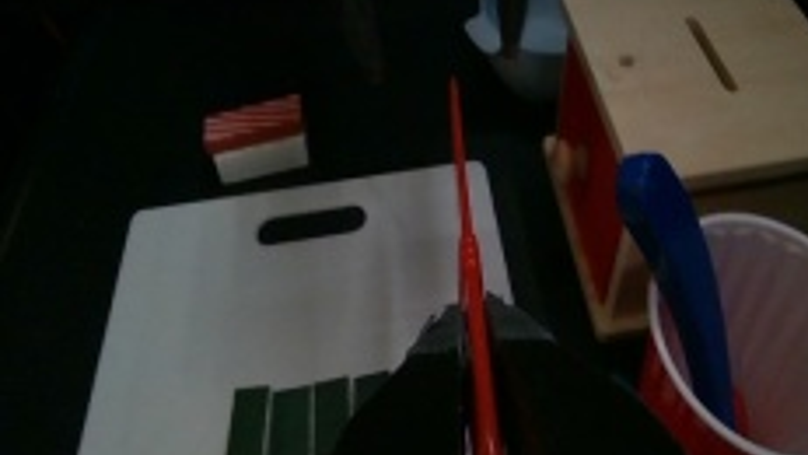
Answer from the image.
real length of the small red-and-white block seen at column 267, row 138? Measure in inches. 2.6 inches
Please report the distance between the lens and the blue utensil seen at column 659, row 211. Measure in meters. 0.214 meters
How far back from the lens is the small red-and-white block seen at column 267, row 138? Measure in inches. 15.5 inches
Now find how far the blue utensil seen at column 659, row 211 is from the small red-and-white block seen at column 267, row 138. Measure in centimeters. 28.2 centimeters
